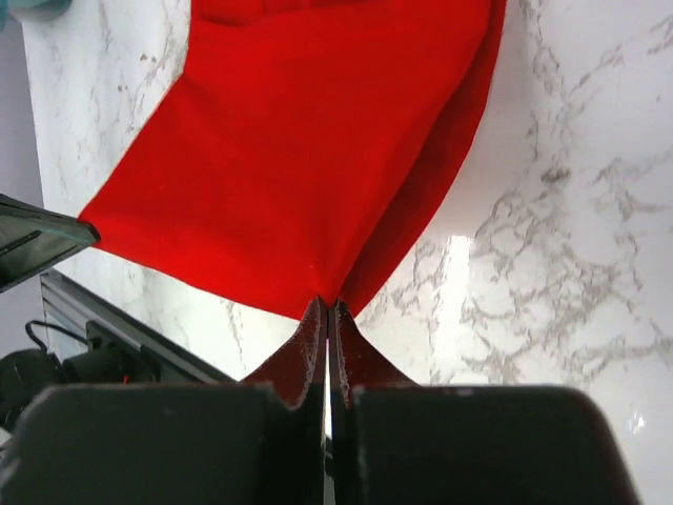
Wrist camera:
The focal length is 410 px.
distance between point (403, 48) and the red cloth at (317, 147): 76 mm
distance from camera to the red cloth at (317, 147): 262 mm
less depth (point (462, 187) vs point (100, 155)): point (462, 187)
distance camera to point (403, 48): 230 mm
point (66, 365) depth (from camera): 517 mm
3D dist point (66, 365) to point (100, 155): 270 mm
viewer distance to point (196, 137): 317 mm
